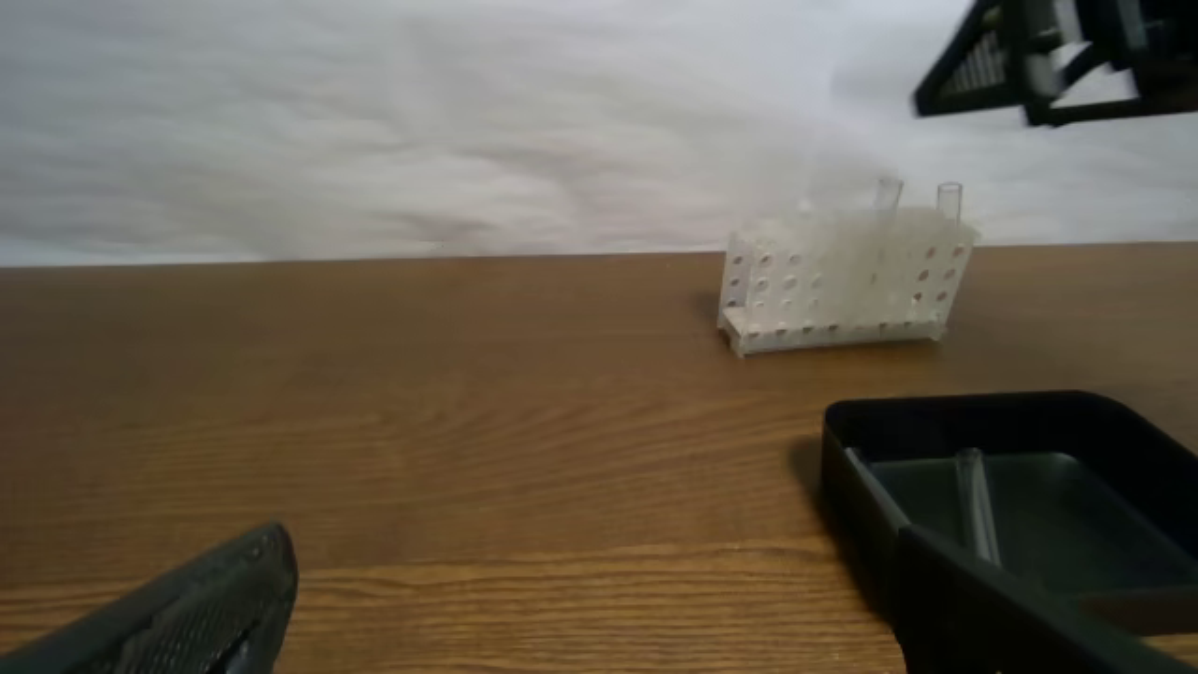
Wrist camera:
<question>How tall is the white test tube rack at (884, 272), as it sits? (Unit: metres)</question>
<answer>0.10 meters</answer>
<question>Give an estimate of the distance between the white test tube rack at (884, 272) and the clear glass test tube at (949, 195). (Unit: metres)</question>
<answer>0.25 meters</answer>
